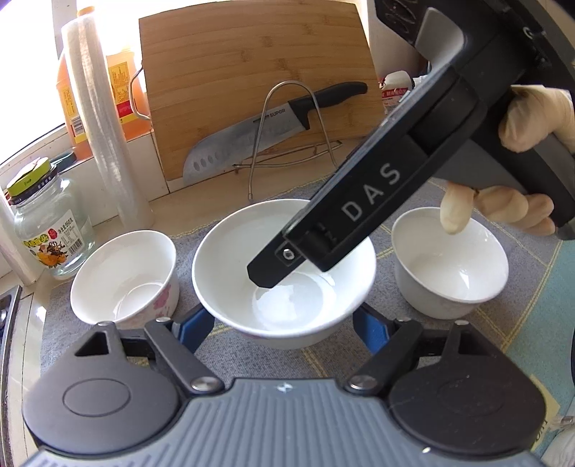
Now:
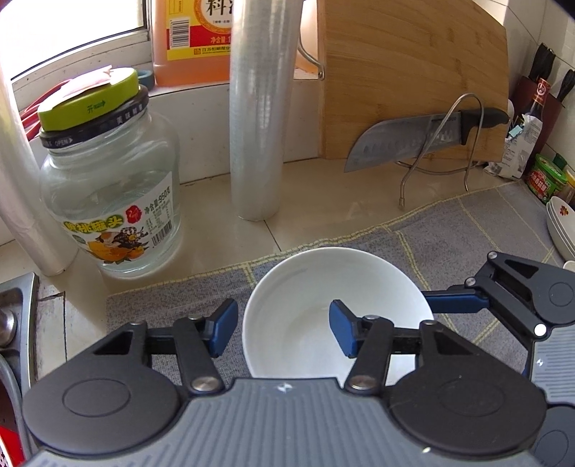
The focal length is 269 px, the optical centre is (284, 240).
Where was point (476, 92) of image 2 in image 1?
[315, 77]
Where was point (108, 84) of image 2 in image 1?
[32, 170]
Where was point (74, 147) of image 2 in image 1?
[23, 202]
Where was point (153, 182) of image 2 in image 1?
[61, 215]
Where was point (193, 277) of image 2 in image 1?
hidden
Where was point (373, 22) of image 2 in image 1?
[182, 70]
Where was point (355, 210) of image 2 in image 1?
[206, 212]
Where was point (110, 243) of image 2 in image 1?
[46, 252]
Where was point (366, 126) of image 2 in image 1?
[191, 148]
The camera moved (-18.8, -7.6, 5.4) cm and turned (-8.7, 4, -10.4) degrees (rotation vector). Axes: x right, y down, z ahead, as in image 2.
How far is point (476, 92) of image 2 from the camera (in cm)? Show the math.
Same point in image 1: (315, 77)
Lens distortion: too large to triangulate
Estimated depth: about 25.0 cm
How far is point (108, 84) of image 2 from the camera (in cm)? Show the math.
Same point in image 1: (32, 170)
Lens distortion: too large to triangulate
Estimated depth: about 10.7 cm
